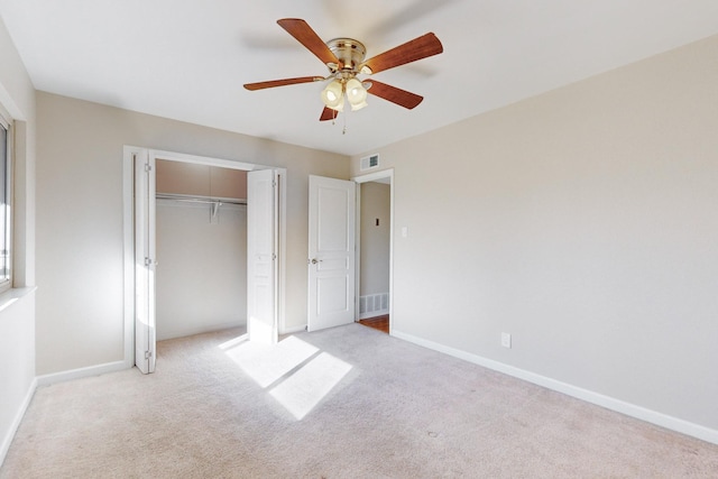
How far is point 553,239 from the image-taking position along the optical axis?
273cm

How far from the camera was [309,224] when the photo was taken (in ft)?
14.3

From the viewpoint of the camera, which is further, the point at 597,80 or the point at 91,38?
the point at 597,80

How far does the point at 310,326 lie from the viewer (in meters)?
4.32

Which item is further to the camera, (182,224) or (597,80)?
(182,224)

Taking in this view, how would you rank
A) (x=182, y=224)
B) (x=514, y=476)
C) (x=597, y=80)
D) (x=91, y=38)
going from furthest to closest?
(x=182, y=224) > (x=597, y=80) > (x=91, y=38) > (x=514, y=476)

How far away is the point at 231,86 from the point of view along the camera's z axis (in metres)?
2.69

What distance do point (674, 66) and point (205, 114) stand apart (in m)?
3.83

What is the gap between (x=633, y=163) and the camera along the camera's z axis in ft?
7.62

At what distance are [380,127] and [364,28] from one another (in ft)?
5.63

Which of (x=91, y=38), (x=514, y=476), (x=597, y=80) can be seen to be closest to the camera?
(x=514, y=476)

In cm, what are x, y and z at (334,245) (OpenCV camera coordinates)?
(-34, 8, 457)

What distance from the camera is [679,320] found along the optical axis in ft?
7.06

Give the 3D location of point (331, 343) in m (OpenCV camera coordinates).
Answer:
(-0.33, 1.24, 3.84)

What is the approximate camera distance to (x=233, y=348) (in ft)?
12.1

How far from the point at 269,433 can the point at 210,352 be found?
1764 mm

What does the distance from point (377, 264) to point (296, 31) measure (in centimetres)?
404

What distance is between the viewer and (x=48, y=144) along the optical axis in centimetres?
278

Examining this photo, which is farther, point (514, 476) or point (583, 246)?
point (583, 246)

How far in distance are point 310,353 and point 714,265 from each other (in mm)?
3317

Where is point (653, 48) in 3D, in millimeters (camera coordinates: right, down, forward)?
(1947, -1261, 2139)

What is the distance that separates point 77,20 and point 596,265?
3830mm

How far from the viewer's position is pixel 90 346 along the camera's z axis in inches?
117
